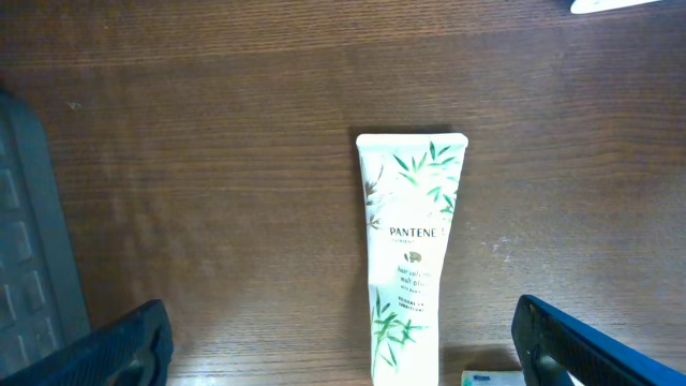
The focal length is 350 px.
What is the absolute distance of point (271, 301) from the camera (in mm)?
288

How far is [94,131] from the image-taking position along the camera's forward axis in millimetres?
275

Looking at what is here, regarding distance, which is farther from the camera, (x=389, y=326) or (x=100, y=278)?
(x=100, y=278)

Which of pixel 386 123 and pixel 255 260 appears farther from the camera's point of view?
pixel 255 260

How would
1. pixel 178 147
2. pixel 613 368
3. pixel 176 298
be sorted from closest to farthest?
1. pixel 613 368
2. pixel 178 147
3. pixel 176 298

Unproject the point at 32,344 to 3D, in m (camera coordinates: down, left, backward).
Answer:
(0.105, 0.218, -0.241)

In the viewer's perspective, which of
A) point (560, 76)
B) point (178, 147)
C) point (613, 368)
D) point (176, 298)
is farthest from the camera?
point (176, 298)

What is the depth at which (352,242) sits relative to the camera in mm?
274

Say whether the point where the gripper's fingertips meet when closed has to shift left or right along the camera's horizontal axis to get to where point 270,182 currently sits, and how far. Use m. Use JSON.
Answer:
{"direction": "left", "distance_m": 0.056}

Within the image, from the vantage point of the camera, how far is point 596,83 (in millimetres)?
240

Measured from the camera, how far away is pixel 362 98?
0.255 m

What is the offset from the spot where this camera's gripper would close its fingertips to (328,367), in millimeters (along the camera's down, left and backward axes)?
(113, 12, -199)

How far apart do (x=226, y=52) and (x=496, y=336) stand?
304mm

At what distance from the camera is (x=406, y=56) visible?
247 mm

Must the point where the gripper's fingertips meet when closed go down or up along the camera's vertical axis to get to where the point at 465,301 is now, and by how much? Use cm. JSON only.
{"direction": "down", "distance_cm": 5.2}

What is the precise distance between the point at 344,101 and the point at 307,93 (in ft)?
0.093

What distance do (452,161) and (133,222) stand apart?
0.845ft

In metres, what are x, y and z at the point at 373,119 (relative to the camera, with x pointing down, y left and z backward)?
(-0.055, -0.022, -0.257)

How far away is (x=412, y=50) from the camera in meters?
0.247

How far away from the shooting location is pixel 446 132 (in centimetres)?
25.4

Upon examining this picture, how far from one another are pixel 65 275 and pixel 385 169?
27.2cm

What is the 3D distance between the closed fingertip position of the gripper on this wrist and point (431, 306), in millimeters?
158

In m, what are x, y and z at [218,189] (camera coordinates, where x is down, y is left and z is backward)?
(-0.004, 0.100, -0.275)

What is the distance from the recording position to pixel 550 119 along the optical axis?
0.247 metres

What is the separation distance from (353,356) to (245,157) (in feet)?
0.609

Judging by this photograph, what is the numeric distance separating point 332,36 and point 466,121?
11.4 centimetres

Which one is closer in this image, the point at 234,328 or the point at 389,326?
the point at 389,326
